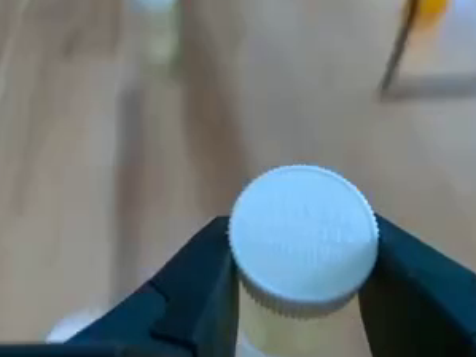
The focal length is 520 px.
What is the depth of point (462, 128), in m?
0.377
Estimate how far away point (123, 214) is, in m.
0.296
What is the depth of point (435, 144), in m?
0.362
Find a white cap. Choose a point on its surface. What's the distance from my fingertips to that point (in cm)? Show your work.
Where the fingertips would meet: at (302, 237), depth ≈ 10.9 cm
White cap: at (303, 235), depth ≈ 8.7 cm
Ahead = object depth - fingertip depth = 8.7 - 10.9 = -2.2 cm
Right of the fingertips ≈ -0.2 cm
Down from the fingertips ≈ -0.4 cm
Distance = √(ahead² + right² + down²) = √((-2.2)² + (-0.2)² + (-0.4)²) = 2.2 cm
